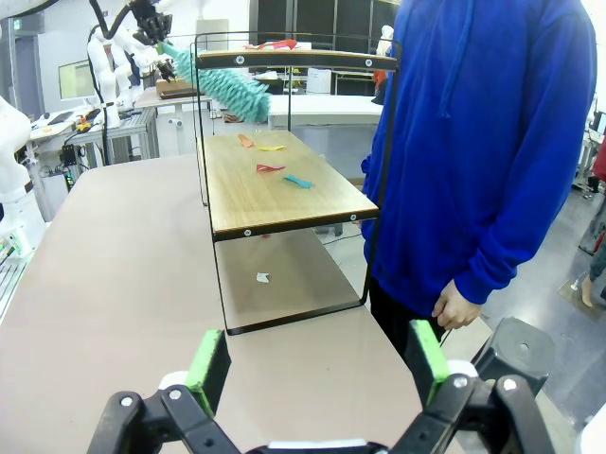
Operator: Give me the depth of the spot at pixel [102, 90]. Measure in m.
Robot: It's 1.827m away.
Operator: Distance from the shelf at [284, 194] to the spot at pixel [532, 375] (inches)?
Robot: roughly 37.8in
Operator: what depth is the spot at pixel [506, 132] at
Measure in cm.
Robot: It's 38.5cm away.
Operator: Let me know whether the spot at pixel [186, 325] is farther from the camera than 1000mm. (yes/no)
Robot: No.
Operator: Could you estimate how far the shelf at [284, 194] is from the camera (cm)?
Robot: Around 44.0cm.
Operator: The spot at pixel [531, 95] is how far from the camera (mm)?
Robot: Its depth is about 342mm.
